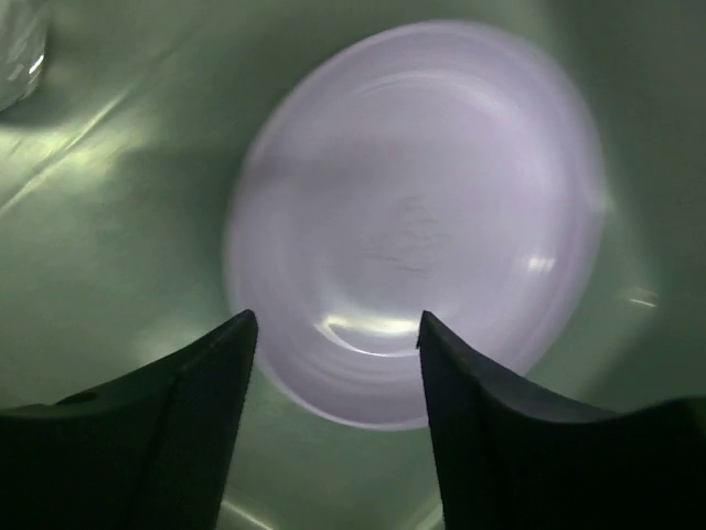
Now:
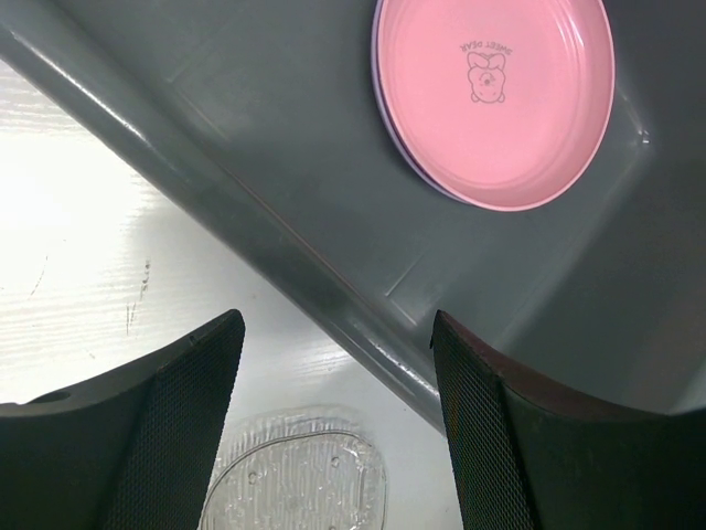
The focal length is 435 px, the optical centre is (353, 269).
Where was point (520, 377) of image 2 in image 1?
on the gripper
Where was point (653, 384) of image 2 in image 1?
out of view
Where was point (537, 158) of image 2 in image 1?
hidden
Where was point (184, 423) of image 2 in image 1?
on the gripper
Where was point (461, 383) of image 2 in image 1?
on the gripper
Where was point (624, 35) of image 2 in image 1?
[655, 185]
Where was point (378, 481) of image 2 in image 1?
out of view
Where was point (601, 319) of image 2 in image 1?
out of view
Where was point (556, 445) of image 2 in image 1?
on the gripper
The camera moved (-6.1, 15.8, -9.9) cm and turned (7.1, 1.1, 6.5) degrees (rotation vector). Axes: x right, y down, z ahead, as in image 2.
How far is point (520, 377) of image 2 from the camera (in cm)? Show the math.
In image 1: it moves with the camera, so can't triangulate
Estimated depth ≈ 8.8 cm
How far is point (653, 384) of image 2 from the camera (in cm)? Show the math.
In image 1: out of view, so can't triangulate
Estimated depth ≈ 28.8 cm
